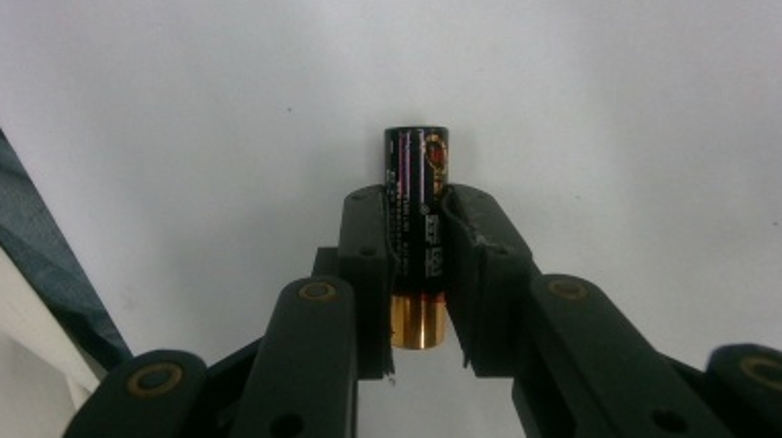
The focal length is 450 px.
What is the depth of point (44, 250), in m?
0.204
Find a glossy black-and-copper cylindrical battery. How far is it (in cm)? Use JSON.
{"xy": [416, 144], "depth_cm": 8.5}
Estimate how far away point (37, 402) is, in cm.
21.7
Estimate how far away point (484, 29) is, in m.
0.103
